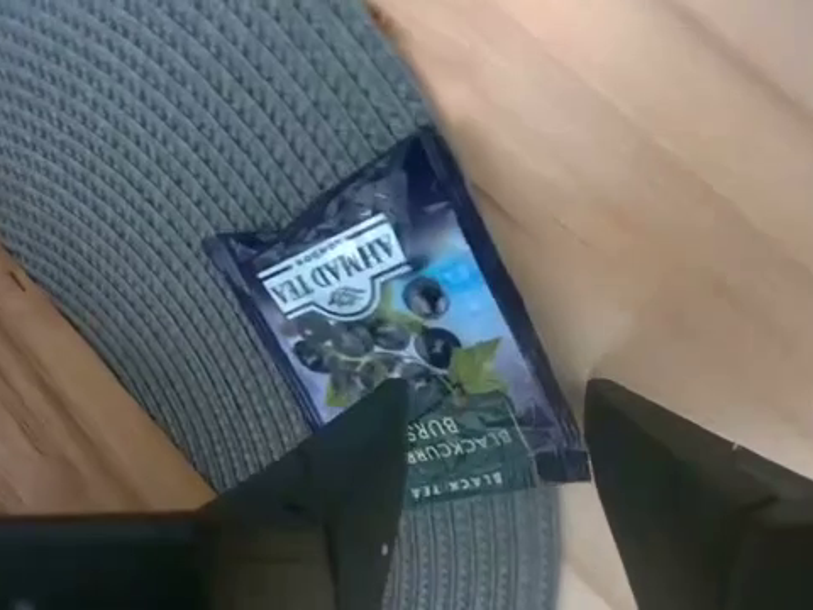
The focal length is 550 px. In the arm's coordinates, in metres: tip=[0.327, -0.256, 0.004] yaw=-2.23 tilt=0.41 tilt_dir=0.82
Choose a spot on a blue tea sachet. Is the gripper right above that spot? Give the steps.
Blue tea sachet: pixel (392, 322)
Going straight down, the gripper lands at: (503, 401)
Error right in the image ≈ -0.022 m
Error up in the image ≈ 0.015 m
Image right, in the arm's axes = (cos(yaw), sin(yaw)) = (cos(-2.23), sin(-2.23)) = (-0.612, -0.790)
Image up, in the arm's axes = (-sin(yaw), cos(yaw)) = (0.790, -0.612)
Move = error right × image right + error up × image up = -0.022 × (-0.612, -0.790) + 0.015 × (0.790, -0.612) = (0.025, 0.008) m
Goal = tip + move = (0.327, -0.256) + (0.025, 0.008) = (0.352, -0.248) m
Length of the move = √(0.025² + 0.008²) = 0.026 m
Lined up (within 0.02 m)? 0.026 ≥ 0.02, so no
